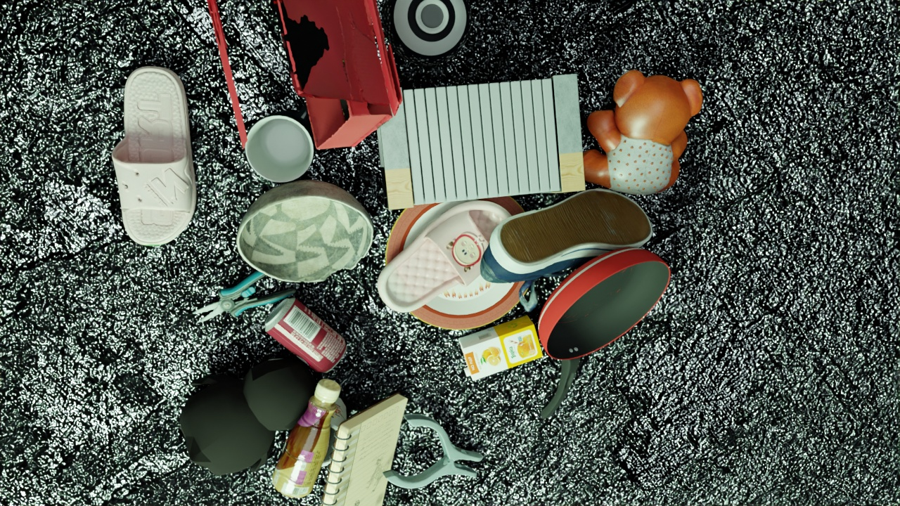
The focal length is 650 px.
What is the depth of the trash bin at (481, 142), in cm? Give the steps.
Edges: (379, 152), (580, 131)
Actual size parallel to the image plane ~ 26.7 cm
Size in the image = sqrt((580 - 379)**2 + (152 - 131)**2) = 202 px
Distance = focal length * actual size / size in the image = 650 * 26.7 / 202 = 85.9 cm
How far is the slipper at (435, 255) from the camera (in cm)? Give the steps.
Edges: (391, 309), (497, 203)
Actual size parallel to the image plane ~ 21.5 cm
Size in the image = sqrt((497 - 391)**2 + (309 - 203)**2) = 150 px
Distance = focal length * actual size / size in the image = 650 * 21.5 / 150 = 93.2 cm
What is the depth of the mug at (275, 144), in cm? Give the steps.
Edges: (244, 148), (314, 148)
Actual size parallel to the image plane ~ 9.1 cm
Size in the image = 314 - 244 = 70 px
Distance = focal length * actual size / size in the image = 650 * 9.1 / 70 = 84.5 cm
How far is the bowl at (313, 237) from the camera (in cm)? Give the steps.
Edges: (237, 231), (374, 230)
Actual size parallel to the image plane ~ 18.5 cm
Size in the image = sqrt((374 - 237)**2 + (231 - 230)**2) = 137 px
Distance = focal length * actual size / size in the image = 650 * 18.5 / 137 = 87.8 cm
